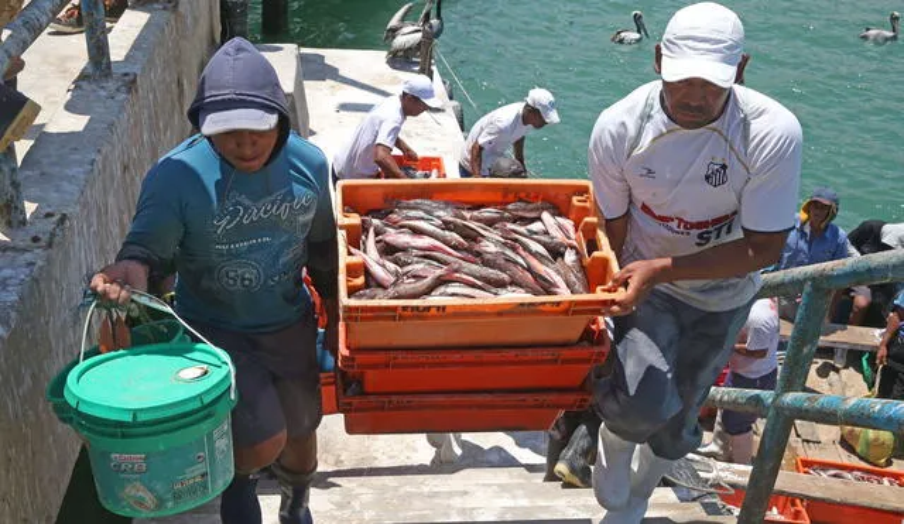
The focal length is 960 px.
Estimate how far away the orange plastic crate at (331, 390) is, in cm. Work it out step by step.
Endpoints: (327, 371), (331, 414)
Actual size ≈ 20.2 cm
Size in pixels = √((331 − 327)² + (414 − 371)²) = 43 px
Distance from the camera = focal length × actual size ÷ size in pixels = 960 × 20.2 ÷ 43 = 451.0 cm
